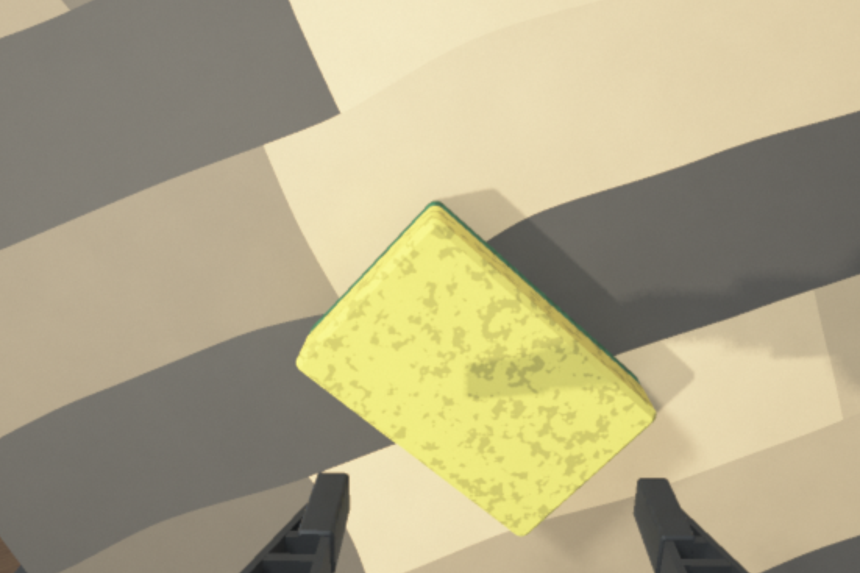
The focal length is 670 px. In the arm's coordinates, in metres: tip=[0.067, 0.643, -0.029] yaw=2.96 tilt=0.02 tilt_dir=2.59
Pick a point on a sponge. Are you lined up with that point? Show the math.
Sponge: pixel (476, 372)
Where the gripper would land: (483, 392)
Offset right in the picture: about -0.002 m
Offset up in the picture: about 0.007 m
Picture right, in the arm's axes = (cos(yaw), sin(yaw)) = (cos(2.96), sin(2.96)) = (-0.984, 0.181)
Picture up, in the arm's axes = (-sin(yaw), cos(yaw)) = (-0.181, -0.984)
Move = offset right * picture right + offset up * picture up = -0.002 * (-0.984, 0.181) + 0.007 * (-0.181, -0.984) = (0.001, -0.007) m
New position = tip + move = (0.067, 0.643) + (0.001, -0.007) = (0.068, 0.636) m
Length of the move = sqrt(0.001^2 + (-0.007)^2) = 0.007 m
Lined up (within 0.02 m)? 0.007 < 0.02, so yes
